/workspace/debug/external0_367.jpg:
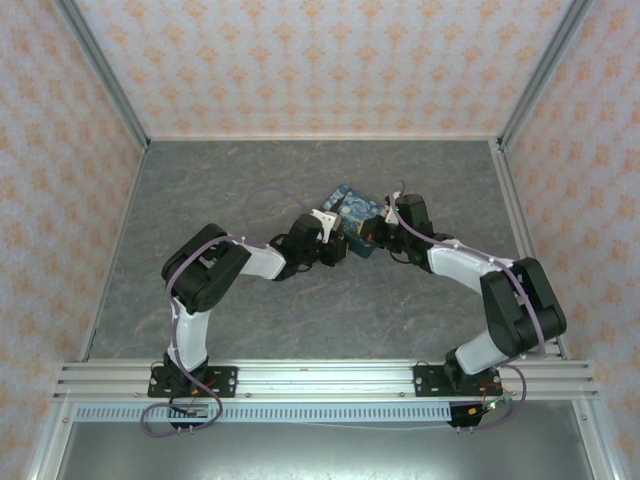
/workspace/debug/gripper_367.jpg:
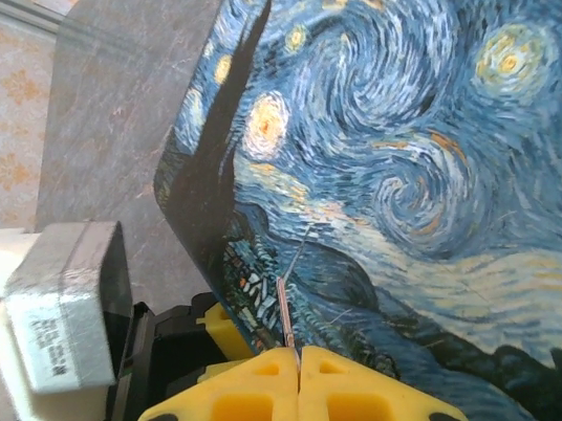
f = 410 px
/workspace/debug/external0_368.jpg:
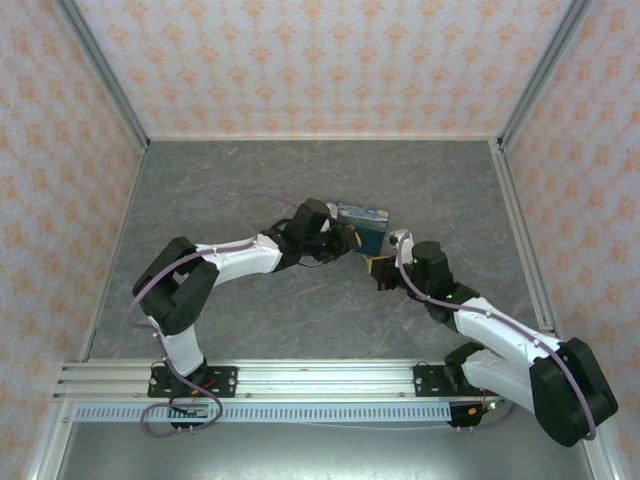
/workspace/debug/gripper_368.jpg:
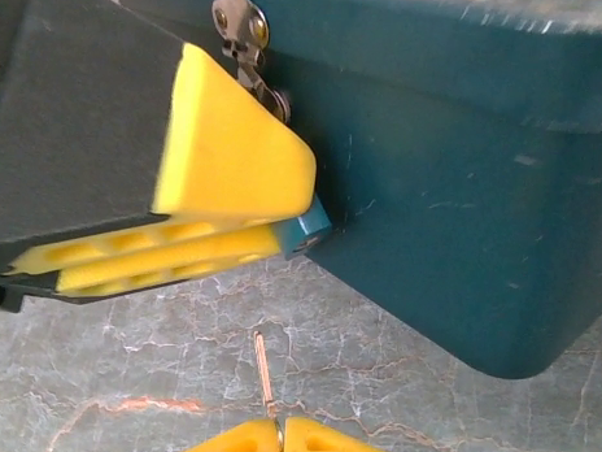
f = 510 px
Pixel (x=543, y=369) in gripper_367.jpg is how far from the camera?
Its depth is about 7.2 centimeters.
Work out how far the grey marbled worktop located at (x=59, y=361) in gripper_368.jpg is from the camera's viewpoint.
28.4 centimeters, roughly.
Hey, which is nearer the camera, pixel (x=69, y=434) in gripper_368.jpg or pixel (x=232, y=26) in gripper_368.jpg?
Pixel (x=232, y=26) in gripper_368.jpg is in front.
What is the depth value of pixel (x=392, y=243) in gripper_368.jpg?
I'd estimate 11.7 centimeters.
